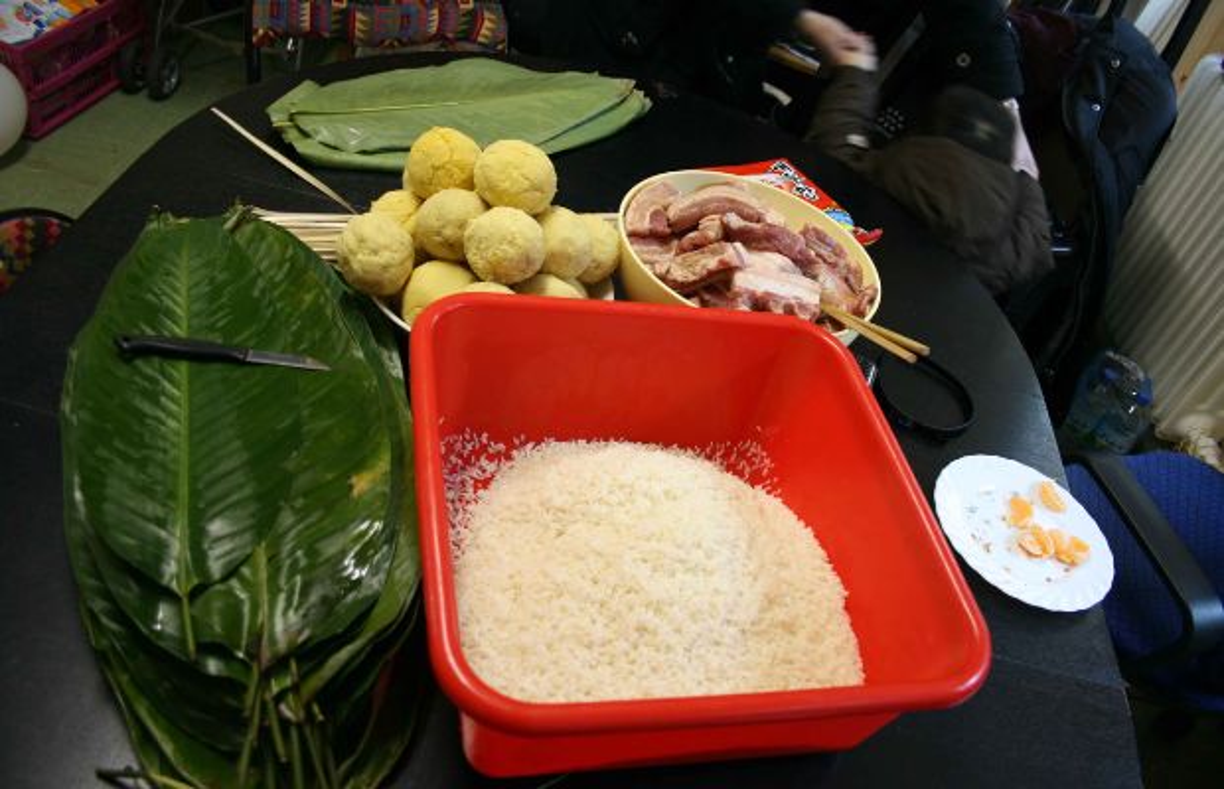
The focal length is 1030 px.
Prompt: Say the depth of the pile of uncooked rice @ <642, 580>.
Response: 706 mm

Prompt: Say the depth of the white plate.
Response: 872 mm

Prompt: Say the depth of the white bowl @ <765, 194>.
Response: 1077 mm

